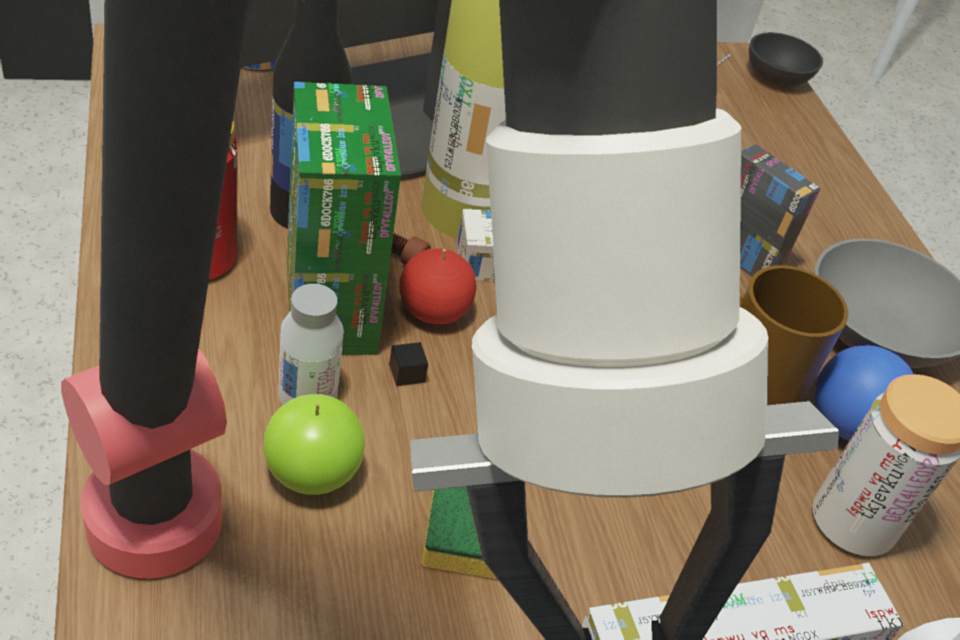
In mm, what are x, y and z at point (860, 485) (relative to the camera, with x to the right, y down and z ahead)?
(252, 110, 724)

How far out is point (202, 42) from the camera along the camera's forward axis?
37.2 cm

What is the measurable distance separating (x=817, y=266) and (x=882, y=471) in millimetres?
256

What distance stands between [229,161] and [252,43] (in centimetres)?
15.4

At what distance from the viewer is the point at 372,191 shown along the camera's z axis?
0.715 meters

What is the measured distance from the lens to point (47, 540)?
1.372 m

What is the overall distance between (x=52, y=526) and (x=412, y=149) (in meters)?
0.743

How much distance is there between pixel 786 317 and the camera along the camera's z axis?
83.6 centimetres

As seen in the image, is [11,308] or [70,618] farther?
[11,308]

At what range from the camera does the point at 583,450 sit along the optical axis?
0.801ft

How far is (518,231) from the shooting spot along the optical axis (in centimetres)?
24.5

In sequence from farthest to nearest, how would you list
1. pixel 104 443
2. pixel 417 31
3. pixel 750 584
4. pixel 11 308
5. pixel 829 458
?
pixel 11 308
pixel 417 31
pixel 829 458
pixel 750 584
pixel 104 443

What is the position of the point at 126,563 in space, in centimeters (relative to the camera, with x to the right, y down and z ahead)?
(-21.2, 14.6, 65.4)

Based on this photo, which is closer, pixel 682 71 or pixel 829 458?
pixel 682 71

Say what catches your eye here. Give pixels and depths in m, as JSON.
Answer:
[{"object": "jar", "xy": [890, 465], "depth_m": 0.699}]

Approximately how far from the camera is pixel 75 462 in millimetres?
720

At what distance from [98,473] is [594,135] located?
1.516 feet

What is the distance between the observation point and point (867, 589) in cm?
70.2
